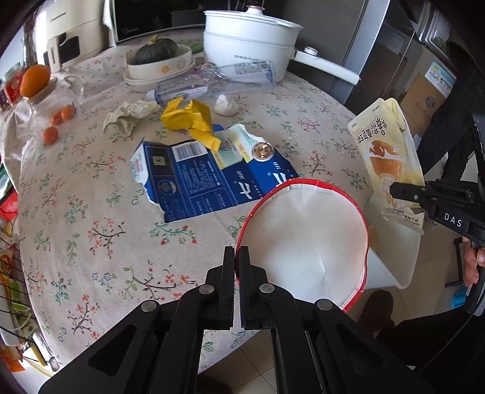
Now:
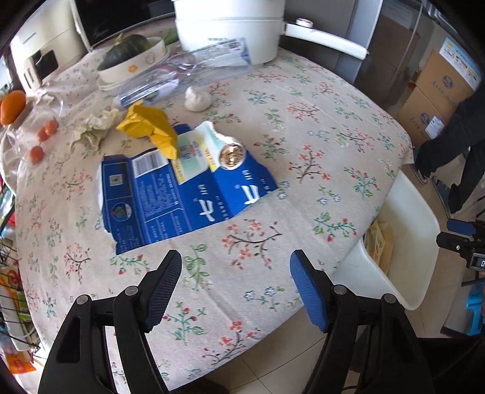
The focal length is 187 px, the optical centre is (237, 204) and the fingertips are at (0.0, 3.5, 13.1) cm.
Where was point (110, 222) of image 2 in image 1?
[157, 194]
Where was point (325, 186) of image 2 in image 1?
[329, 179]
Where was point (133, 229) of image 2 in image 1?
[179, 203]
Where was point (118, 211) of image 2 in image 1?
[164, 186]
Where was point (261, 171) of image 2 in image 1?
[286, 164]
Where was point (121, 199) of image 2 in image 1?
[165, 177]
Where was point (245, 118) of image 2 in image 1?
[266, 125]
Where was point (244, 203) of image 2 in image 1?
[276, 186]
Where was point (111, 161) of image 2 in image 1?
[151, 144]
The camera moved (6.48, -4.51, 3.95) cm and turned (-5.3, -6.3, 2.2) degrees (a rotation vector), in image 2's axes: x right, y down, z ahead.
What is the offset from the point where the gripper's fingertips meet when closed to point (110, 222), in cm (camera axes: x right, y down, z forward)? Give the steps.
In image 1: (157, 194)
Lens distortion: too large to triangulate
Depth by eye ≈ 16.2 cm
Right of the camera ≈ -13.3 cm
Down from the camera ≈ 1.9 cm
Offset = (right, down, depth) − fingertips = (-13.3, 1.9, 16.2) − (0.0, 3.5, 13.1) = (-13.3, -1.6, 3.1) cm
Between the fingers? no
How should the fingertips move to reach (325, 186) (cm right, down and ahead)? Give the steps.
In image 1: (329, 179)
Lens distortion: too large to triangulate
Depth by eye ≈ 19.7 cm
Right of the camera ≈ 10.1 cm
Down from the camera ≈ -2.1 cm
Offset = (right, down, depth) − fingertips = (10.1, -2.1, 19.7) − (0.0, 3.5, 13.1) = (10.1, -5.6, 6.6) cm
Between the fingers? no
